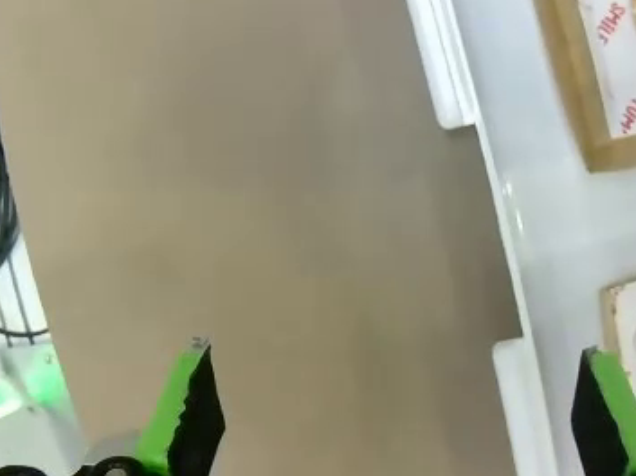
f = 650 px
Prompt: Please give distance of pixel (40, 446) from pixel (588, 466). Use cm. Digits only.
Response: 51.9

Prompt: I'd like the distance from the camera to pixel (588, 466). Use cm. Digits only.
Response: 12.4

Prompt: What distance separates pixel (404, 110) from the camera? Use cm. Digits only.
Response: 29.8

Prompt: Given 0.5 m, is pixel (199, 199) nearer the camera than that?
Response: Yes

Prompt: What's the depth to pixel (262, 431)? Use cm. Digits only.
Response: 34.8

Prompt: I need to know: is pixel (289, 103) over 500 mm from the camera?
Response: No

